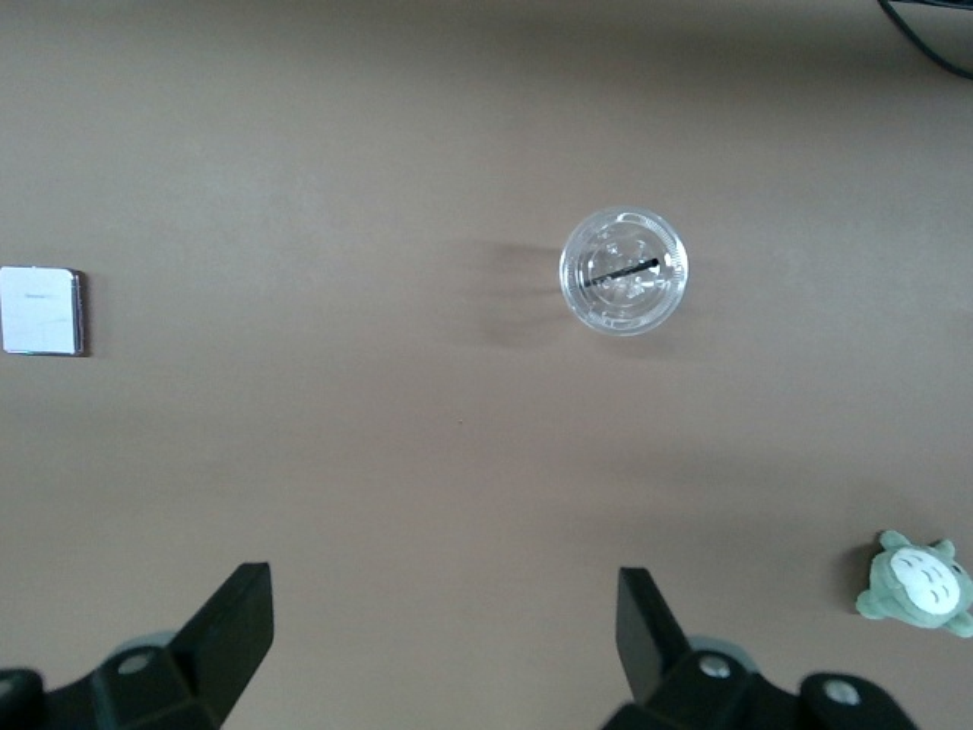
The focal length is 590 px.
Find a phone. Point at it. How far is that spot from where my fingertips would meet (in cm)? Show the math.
Where the fingertips would meet: pixel (451, 581), depth ≈ 16.4 cm
Phone: pixel (41, 312), depth ≈ 57.8 cm
Forward = object depth - fingertip depth = 57.8 - 16.4 = 41.4 cm
Right of the fingertips ≈ -43.5 cm
Down from the fingertips ≈ -11.4 cm
Straight-line distance = √(forward² + right² + down²) = √(41.4² + (-43.5)² + (-11.4)²) = 61.1 cm
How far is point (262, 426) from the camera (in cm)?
60.6
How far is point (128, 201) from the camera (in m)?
0.584
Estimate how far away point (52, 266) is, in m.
0.590
